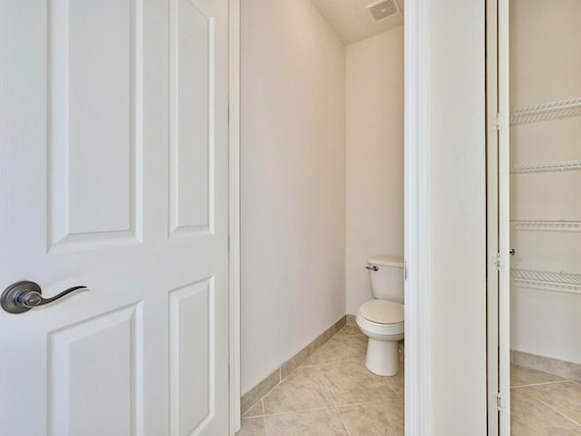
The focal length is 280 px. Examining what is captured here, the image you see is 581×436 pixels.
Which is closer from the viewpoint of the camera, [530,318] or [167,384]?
[167,384]

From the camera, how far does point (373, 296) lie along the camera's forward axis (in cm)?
254

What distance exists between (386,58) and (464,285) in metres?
2.28

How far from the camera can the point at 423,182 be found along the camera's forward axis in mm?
1091

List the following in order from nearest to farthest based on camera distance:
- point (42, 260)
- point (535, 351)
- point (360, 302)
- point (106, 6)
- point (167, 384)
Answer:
point (42, 260) < point (106, 6) < point (167, 384) < point (535, 351) < point (360, 302)

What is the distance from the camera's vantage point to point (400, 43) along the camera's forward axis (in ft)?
8.22

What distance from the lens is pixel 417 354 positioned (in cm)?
109

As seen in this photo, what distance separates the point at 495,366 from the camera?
108 centimetres

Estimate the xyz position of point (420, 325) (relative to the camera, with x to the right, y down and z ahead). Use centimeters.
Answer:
(50, 41, 109)

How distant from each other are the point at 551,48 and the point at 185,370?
2733 mm

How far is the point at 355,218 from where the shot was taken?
275 centimetres

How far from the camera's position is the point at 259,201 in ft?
5.49

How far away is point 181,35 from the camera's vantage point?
1.06 metres

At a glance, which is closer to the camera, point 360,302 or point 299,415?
point 299,415

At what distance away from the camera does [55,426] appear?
2.28 feet

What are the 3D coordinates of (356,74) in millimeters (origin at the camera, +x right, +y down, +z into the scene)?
(639, -1397, 2731)

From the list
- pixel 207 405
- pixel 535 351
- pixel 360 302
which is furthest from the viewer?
pixel 360 302

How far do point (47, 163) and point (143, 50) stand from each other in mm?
498

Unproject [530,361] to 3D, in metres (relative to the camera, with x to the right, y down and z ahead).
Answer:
(1.58, 0.95, 1.91)

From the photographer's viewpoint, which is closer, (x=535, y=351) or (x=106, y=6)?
(x=106, y=6)

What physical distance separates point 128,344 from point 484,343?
4.12ft

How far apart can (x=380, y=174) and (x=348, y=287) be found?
3.70 ft

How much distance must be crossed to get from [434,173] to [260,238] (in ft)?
3.23
